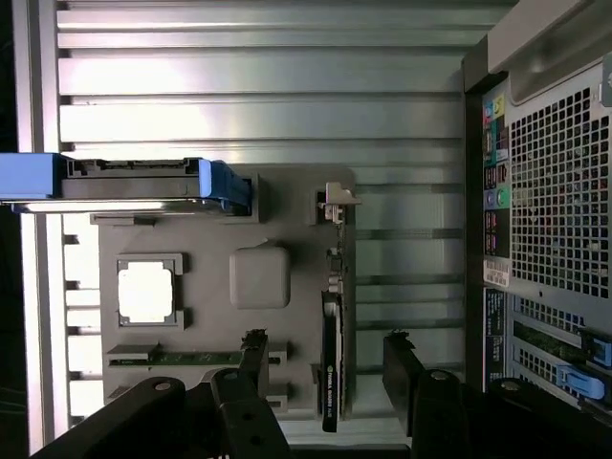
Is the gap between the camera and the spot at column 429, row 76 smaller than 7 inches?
No
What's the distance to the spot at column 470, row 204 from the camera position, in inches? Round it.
12 inches
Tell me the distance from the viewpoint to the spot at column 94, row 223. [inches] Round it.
11 inches
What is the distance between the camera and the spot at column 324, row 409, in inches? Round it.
10 inches
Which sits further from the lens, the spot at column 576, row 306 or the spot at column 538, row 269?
The spot at column 538, row 269
